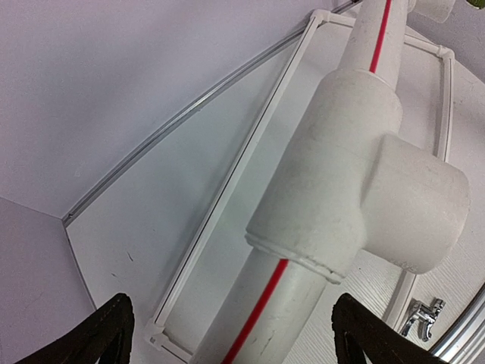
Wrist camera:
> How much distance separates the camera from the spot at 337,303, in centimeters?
It's about 9 cm away.
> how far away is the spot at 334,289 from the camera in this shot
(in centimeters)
The depth is 39 cm.
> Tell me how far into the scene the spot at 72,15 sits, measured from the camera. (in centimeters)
About 30 cm from the camera.
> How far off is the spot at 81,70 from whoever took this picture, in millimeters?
390 mm, roughly.
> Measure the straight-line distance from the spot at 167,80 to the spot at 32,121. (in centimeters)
I'd say 30 cm.
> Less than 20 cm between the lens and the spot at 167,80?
no
